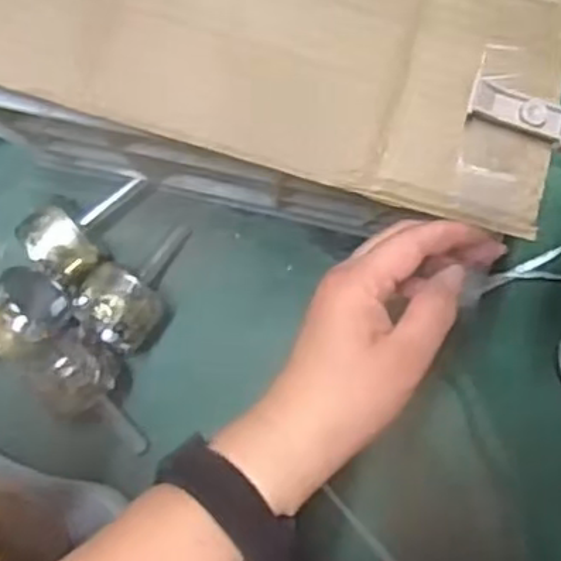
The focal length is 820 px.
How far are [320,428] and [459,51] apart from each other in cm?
18.7

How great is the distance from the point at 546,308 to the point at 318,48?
1.259 ft

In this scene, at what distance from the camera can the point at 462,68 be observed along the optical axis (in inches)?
14.93

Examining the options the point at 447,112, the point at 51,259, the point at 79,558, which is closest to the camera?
the point at 79,558

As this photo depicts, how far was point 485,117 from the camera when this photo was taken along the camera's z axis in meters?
0.37

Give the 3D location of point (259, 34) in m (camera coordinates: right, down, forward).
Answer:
(-0.010, -0.118, 0.379)

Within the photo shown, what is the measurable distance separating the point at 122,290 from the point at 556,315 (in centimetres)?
35.2

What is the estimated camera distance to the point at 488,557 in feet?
2.23

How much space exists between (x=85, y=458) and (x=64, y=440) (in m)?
0.02

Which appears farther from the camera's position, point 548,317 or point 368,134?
point 548,317

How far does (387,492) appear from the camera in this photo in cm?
68.1

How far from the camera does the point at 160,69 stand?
380mm

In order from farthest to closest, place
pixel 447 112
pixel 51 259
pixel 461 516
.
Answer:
pixel 461 516
pixel 51 259
pixel 447 112

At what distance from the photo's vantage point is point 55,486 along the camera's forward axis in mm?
636

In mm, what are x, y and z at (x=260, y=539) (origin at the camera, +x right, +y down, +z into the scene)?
(-14, 193, 655)

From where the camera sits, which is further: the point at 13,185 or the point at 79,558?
the point at 13,185

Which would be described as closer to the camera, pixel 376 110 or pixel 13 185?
pixel 376 110

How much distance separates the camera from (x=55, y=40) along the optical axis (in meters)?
0.38

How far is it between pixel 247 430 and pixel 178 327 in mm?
342

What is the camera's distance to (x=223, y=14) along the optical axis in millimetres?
380

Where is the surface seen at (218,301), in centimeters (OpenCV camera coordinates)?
(-5.1, 1.6, 69.1)

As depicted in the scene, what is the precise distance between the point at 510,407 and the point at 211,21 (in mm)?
438

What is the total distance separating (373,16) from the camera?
381 millimetres
